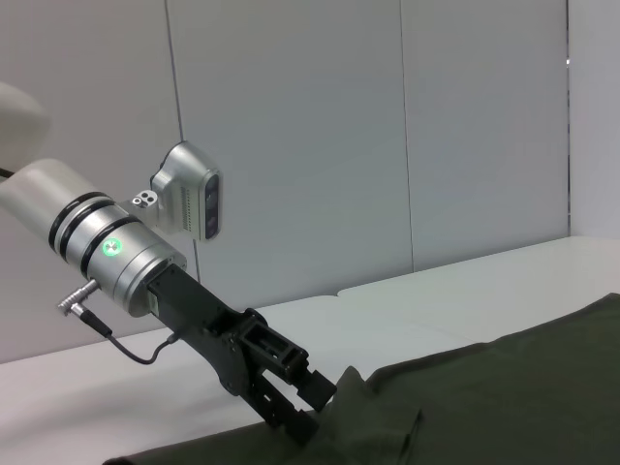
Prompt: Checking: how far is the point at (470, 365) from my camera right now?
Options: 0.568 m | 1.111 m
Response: 0.568 m

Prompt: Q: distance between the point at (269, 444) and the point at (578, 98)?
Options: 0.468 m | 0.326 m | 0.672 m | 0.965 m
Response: 0.965 m

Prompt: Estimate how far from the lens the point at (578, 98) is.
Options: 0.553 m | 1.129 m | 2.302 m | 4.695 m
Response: 1.129 m

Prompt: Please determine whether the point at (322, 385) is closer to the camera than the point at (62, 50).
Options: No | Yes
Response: Yes

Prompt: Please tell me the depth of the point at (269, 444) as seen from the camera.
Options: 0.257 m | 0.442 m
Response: 0.442 m

